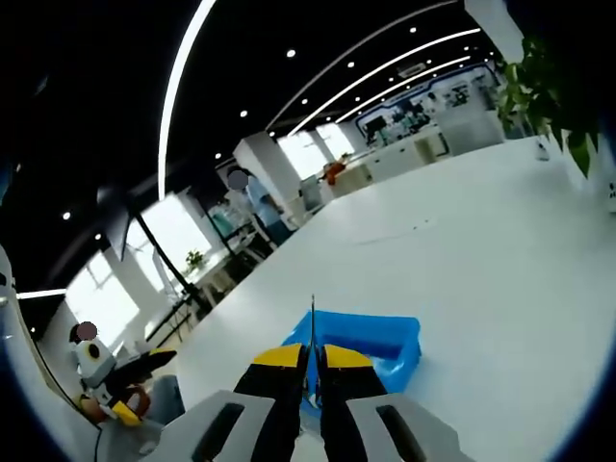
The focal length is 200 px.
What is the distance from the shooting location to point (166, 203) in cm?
365.0

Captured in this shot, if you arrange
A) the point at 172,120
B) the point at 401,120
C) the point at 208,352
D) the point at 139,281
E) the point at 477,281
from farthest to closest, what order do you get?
the point at 401,120 > the point at 139,281 > the point at 172,120 > the point at 208,352 > the point at 477,281

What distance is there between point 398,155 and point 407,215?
2.14 metres

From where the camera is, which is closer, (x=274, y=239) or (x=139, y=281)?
(x=274, y=239)

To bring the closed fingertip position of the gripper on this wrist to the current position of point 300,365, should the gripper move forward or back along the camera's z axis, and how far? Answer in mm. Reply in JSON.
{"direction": "back", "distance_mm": 45}

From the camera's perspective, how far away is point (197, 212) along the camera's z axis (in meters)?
1.91

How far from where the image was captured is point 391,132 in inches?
172.10

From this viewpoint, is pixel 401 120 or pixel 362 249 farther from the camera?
pixel 401 120

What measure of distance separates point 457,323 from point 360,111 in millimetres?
6159

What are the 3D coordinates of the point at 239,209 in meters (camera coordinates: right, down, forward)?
(-0.977, -0.509, 2.652)

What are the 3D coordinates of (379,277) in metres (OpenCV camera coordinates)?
(0.124, 0.056, 0.346)

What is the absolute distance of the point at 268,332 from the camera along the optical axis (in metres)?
0.39

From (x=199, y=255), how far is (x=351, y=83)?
480.0 cm

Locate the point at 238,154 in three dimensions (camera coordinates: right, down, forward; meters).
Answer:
(-1.633, -2.084, 4.081)

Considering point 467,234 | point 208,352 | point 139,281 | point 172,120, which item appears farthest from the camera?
point 139,281

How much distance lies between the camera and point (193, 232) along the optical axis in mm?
4011

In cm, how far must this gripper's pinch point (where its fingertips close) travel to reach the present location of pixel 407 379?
11.9

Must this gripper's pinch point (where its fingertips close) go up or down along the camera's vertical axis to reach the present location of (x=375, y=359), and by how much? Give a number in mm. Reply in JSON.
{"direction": "down", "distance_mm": 73}

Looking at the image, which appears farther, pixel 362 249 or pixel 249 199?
pixel 249 199

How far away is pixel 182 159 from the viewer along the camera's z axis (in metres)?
3.09

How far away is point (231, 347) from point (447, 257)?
47.7 centimetres

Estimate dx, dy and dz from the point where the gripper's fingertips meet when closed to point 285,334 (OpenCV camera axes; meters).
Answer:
(-0.050, 0.103, 0.229)

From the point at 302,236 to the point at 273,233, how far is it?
4.647 feet

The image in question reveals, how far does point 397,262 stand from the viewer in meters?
0.35

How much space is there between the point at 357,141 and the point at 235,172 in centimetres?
441.3

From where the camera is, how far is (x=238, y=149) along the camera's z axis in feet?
13.03

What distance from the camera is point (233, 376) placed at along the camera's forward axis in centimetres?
30.8
